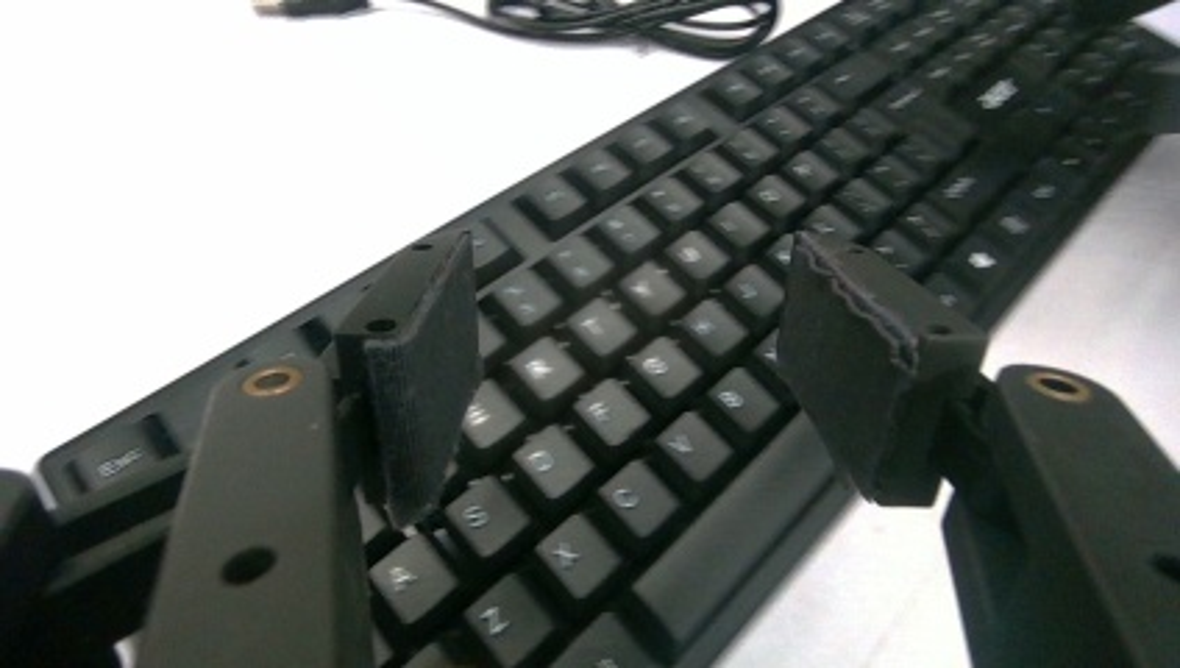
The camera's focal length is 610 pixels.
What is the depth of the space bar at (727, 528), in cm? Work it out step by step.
Actual size ≈ 1.6 cm
Opposite edges: (707, 510), (761, 558)
Apparent size = √((761 - 707)² + (558 - 510)²) = 72 px
Distance = focal length × actual size / apparent size = 610 × 1.6 / 72 = 13.6 cm
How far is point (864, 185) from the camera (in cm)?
19.6
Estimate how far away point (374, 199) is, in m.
0.198
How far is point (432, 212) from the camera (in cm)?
19.8
